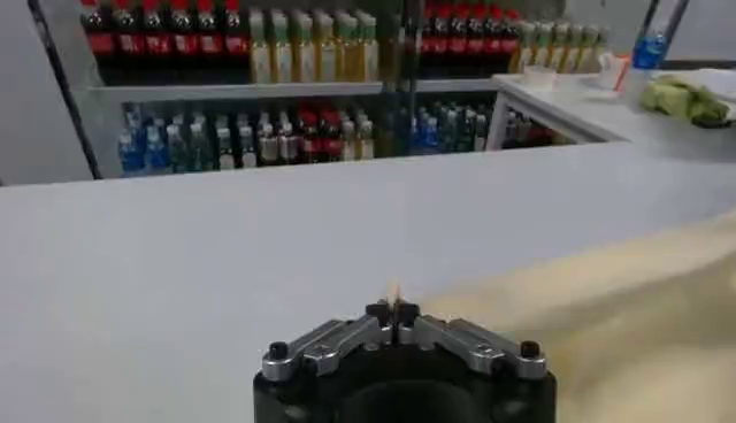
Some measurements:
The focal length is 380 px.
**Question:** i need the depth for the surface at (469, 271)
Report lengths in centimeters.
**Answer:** Around 40.6 centimeters

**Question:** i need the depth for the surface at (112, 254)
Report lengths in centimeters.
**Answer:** Around 39.2 centimeters

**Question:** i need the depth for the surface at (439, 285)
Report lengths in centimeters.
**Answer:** Around 38.4 centimeters

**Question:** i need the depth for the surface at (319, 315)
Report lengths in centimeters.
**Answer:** Around 34.3 centimeters

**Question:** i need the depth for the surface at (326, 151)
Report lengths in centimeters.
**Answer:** Around 138.6 centimeters

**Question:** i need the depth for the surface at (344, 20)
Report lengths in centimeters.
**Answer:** Around 122.6 centimeters

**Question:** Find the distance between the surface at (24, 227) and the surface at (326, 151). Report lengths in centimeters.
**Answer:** Around 102.2 centimeters

